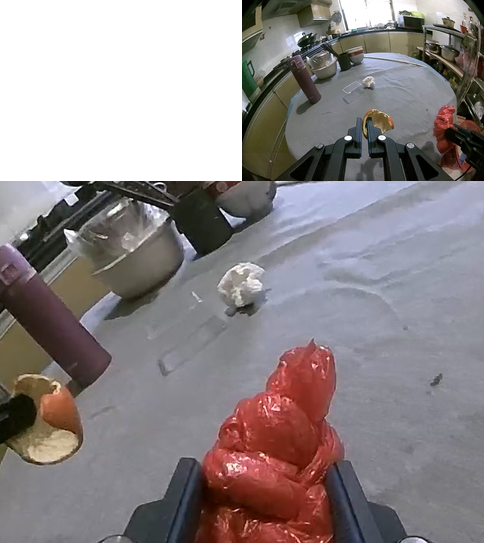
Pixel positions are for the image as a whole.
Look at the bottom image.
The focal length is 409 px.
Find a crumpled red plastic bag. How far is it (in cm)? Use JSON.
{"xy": [273, 492], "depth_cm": 10.9}
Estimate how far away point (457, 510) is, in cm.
17.3
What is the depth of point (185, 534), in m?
0.089
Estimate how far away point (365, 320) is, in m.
0.317
